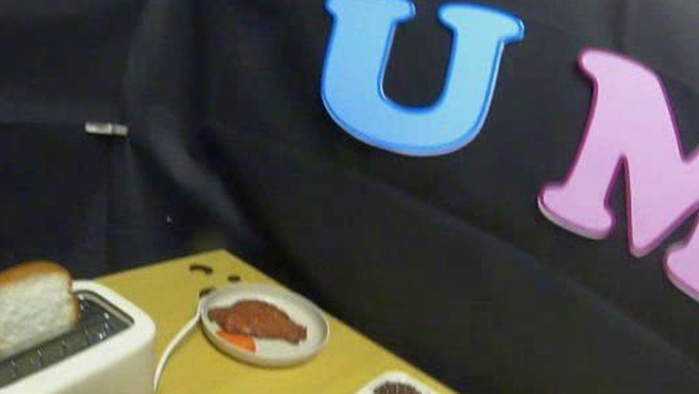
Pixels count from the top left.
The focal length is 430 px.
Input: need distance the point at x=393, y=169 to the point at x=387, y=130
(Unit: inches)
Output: 3
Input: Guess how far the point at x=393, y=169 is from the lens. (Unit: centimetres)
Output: 70
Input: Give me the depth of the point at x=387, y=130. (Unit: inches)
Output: 28
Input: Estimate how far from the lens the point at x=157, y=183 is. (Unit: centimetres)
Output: 99
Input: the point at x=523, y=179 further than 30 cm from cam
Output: yes
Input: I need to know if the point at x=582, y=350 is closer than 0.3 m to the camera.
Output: no
